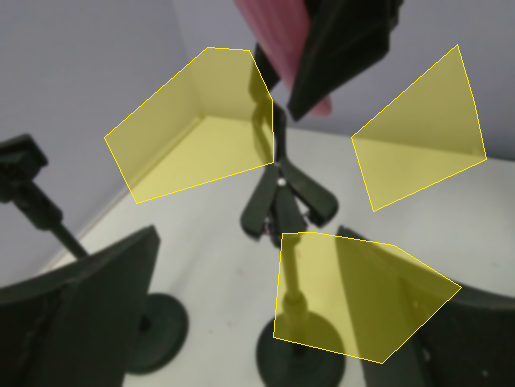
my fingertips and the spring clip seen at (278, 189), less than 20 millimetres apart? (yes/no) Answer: no
